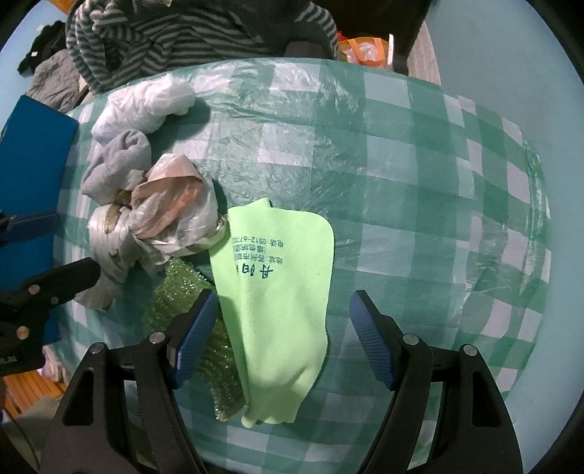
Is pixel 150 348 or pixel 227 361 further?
pixel 227 361

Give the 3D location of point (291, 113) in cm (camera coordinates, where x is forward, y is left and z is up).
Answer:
(13.8, -0.6, 8.3)

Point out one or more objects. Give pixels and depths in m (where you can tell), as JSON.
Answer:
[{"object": "pale blue wall", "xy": [529, 73]}, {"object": "light green cloth", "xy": [277, 291], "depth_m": 0.122}]

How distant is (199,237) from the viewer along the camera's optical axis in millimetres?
129

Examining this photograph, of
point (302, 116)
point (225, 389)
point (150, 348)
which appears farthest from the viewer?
point (302, 116)

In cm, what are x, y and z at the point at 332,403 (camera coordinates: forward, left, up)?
(12.5, -3.6, -11.9)

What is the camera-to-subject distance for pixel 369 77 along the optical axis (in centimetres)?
13.1

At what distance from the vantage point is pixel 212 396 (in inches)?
5.43

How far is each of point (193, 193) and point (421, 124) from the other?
0.16 metres

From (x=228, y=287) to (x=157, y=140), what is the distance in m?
0.13

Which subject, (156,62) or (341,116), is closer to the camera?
(341,116)

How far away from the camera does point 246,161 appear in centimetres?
14.1

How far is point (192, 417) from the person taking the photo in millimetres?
140

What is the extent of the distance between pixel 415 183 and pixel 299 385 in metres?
0.15

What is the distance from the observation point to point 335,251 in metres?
0.13

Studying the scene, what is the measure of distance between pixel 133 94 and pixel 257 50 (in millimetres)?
266

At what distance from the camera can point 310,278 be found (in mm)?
129

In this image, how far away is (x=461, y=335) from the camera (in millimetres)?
112
